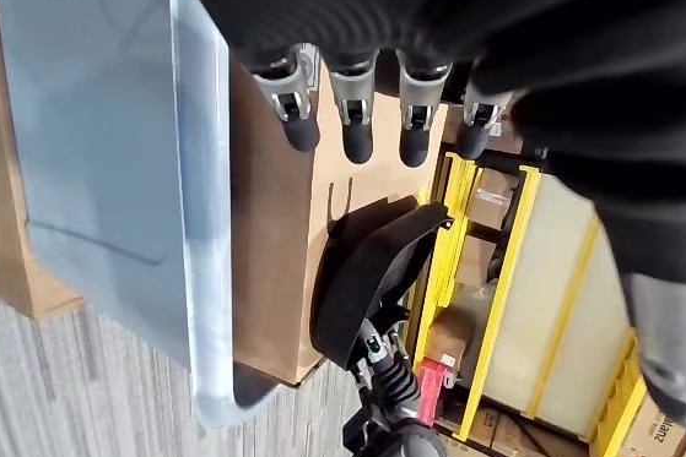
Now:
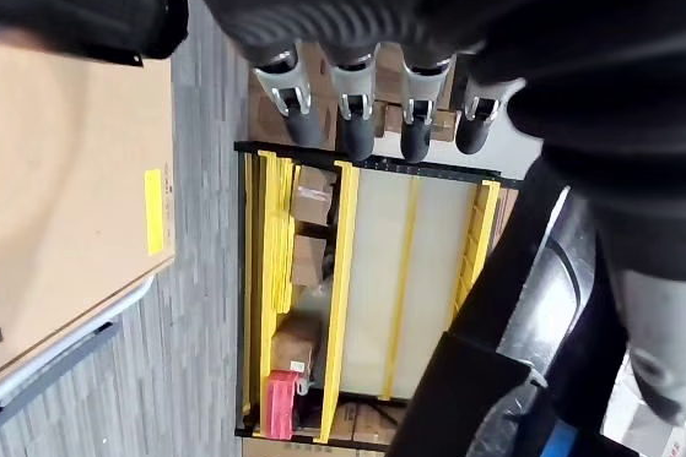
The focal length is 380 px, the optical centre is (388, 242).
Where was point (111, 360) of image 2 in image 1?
hidden
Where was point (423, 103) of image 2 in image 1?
on the gripper
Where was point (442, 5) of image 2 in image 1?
on the gripper
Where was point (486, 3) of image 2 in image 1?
on the gripper
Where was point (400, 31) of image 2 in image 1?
on the gripper
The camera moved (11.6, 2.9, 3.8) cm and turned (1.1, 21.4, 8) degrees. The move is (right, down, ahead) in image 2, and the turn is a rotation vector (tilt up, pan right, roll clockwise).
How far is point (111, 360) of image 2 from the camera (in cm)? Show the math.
Match in image 1: hidden, so can't triangulate
Depth by eye: about 103.3 cm
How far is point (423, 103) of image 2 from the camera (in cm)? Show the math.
Match in image 1: it moves with the camera, so can't triangulate
Depth by eye: about 17.6 cm
